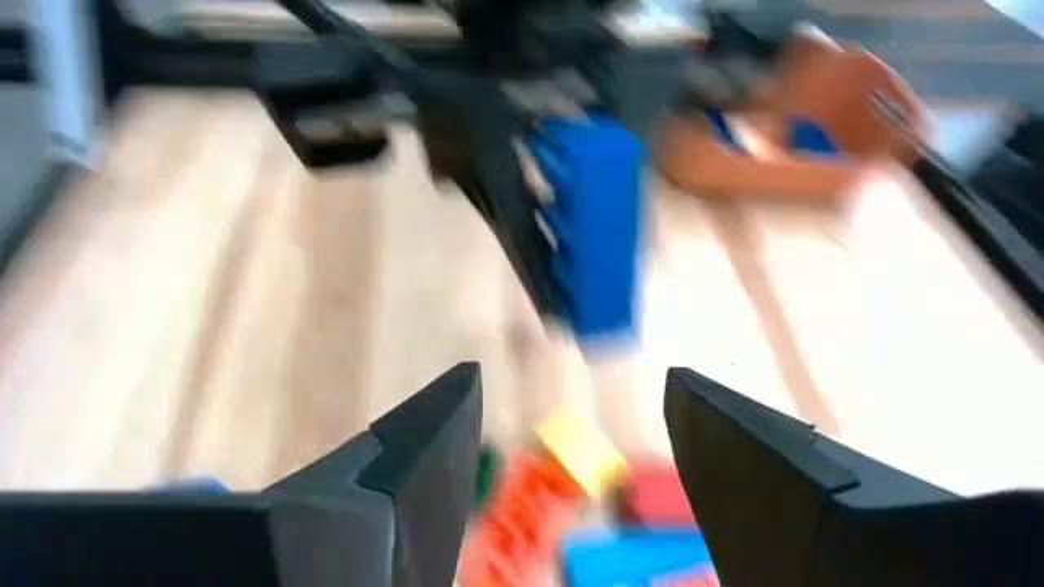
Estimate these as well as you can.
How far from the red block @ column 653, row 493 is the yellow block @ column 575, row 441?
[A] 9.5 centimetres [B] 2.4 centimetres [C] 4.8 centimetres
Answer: C
